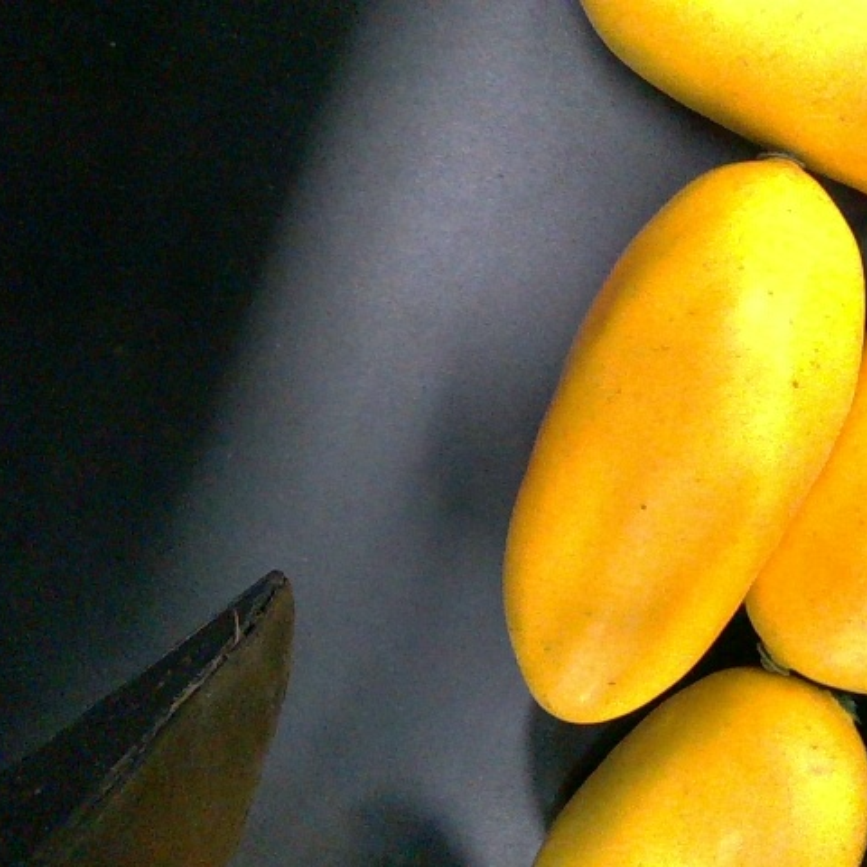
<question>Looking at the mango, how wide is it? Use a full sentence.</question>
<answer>Width-wise, the mango comes in at 5 centimeters.</answer>
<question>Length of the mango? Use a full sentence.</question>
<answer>Tip to tip, the mango measures about 11 centimeters.</answer>
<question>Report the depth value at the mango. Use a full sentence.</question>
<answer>From the lens, the mango is about 12 centimeters away.</answer>
